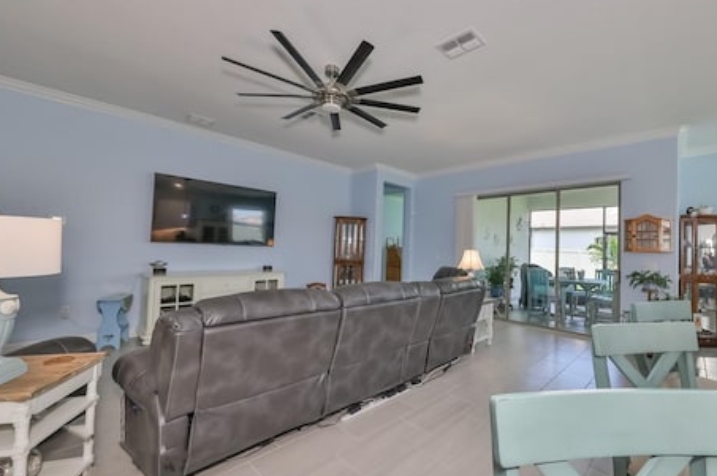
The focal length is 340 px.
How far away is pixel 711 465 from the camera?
0.53 meters

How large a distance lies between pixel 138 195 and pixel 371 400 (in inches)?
147

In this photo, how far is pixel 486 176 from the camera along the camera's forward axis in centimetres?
542

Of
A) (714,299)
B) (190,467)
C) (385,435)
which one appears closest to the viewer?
(190,467)

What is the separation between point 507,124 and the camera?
380 cm

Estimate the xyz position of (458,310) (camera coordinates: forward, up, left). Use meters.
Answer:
(2.84, -0.64, -0.91)

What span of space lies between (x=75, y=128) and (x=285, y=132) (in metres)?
2.13

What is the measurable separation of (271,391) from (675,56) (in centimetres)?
365

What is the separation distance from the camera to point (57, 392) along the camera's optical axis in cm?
168

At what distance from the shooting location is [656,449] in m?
0.54

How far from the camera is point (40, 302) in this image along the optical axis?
400 centimetres

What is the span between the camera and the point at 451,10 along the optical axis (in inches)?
82.5

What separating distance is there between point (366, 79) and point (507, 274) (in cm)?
395

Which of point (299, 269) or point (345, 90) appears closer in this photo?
point (345, 90)

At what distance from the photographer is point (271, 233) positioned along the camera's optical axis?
5.44m

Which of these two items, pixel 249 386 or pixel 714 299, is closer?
pixel 249 386

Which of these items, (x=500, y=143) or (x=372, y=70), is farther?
(x=500, y=143)

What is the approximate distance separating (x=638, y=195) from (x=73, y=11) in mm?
5586

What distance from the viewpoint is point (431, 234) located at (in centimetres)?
627

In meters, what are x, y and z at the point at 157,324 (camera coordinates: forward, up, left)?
(1.65, -0.38, 0.85)

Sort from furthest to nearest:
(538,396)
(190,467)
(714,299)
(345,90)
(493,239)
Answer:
1. (493,239)
2. (714,299)
3. (345,90)
4. (190,467)
5. (538,396)

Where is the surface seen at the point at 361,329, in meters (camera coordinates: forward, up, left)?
(2.11, -0.57, -0.06)

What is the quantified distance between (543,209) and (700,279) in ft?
7.09
